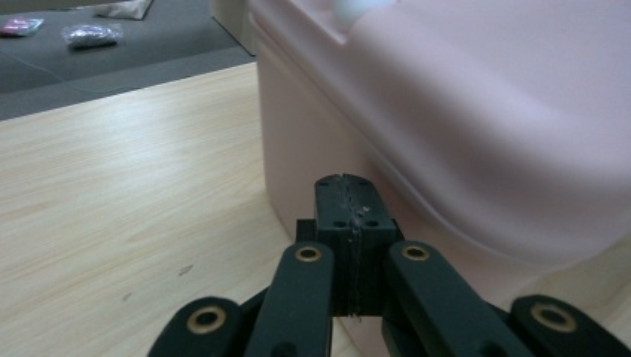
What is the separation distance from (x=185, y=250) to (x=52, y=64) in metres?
1.72

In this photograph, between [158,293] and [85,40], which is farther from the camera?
[85,40]

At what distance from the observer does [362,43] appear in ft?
0.28

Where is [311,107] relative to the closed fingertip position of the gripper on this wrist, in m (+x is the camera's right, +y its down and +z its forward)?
(-0.011, -0.036, 0.017)

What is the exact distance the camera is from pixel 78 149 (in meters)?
0.25

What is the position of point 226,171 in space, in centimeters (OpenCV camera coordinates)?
(-6.8, -0.6, 24.9)

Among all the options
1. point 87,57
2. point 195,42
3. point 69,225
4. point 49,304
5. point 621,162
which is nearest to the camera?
point 621,162

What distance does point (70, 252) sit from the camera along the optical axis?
0.633 ft

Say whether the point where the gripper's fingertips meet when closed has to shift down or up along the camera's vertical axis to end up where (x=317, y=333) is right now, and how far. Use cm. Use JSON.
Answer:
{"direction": "down", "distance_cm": 1.7}

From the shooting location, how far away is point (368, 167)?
10.0cm

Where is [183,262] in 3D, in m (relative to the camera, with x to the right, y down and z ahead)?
(-0.080, 0.051, 0.196)

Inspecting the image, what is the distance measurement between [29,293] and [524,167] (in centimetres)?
23.6

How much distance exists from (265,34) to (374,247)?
4.51 inches

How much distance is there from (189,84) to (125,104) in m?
0.06

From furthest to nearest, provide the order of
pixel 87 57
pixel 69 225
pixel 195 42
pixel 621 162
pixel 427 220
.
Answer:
pixel 195 42 → pixel 87 57 → pixel 69 225 → pixel 427 220 → pixel 621 162

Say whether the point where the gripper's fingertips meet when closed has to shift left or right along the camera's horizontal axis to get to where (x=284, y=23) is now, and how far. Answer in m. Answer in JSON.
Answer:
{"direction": "left", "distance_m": 0.020}

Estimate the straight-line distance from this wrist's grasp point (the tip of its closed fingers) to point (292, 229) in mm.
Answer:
101

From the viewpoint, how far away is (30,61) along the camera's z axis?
1.42 m

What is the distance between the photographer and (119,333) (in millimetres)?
166

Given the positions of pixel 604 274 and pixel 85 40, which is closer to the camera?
pixel 604 274

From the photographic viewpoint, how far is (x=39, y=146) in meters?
0.25

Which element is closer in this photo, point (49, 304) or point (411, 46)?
point (411, 46)

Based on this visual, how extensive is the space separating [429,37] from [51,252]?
9.11 inches

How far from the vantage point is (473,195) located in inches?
2.86

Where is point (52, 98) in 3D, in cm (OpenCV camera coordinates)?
(-103.6, -31.6, 126.4)

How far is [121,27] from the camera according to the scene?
1.72 metres

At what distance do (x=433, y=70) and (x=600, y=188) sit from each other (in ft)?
0.13
